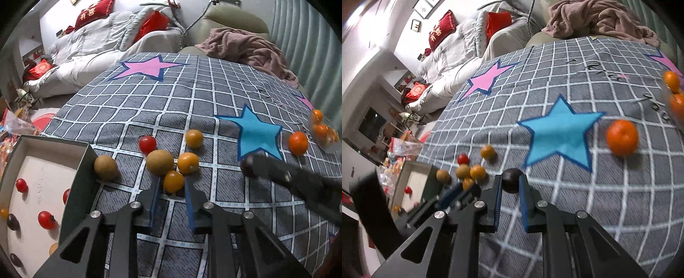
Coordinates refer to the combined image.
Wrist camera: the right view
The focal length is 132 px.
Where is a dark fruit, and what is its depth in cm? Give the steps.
Position in the image: (511, 181)
Opposite edges: (507, 192), (514, 168)
Size in the image = √((514 - 507)² + (192 - 168)²) = 25 px
Actual size ≈ 2.6 cm
Distance from the camera = focal length × actual size / size in the image = 132 × 2.6 / 25 = 13.7 cm
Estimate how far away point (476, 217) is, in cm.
6.7
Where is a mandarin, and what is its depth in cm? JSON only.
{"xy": [622, 137], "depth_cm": 9.2}
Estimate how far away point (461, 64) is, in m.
1.442
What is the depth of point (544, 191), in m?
0.135
